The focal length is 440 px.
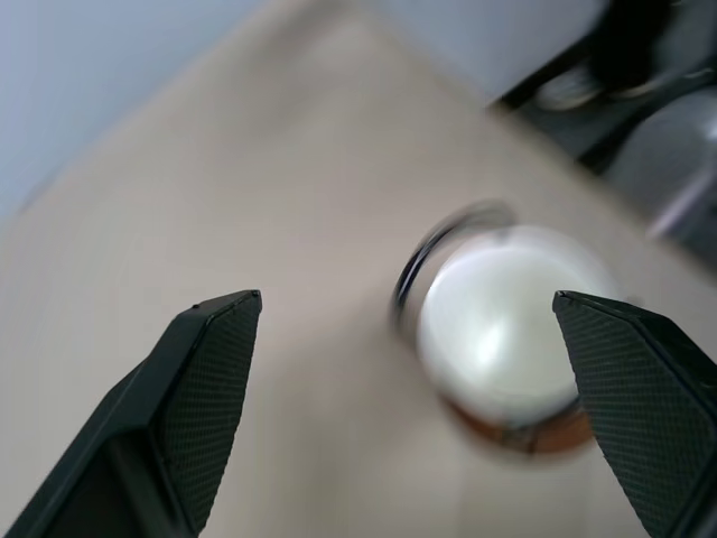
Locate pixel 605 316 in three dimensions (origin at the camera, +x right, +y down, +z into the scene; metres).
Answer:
(0.047, 0.009, 0.083)

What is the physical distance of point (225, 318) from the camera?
8.0cm

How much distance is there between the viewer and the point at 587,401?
0.091m

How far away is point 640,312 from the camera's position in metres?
0.080

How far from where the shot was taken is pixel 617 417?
79 mm

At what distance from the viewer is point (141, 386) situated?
2.46 inches

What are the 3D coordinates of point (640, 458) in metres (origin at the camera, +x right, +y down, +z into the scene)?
(0.047, 0.031, 0.073)

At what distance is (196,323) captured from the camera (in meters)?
0.074

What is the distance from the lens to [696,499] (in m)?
0.063

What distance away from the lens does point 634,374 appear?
2.92 inches

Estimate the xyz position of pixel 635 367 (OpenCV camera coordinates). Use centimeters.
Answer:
(4.7, 1.6, 7.4)

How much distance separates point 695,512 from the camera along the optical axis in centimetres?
6.3
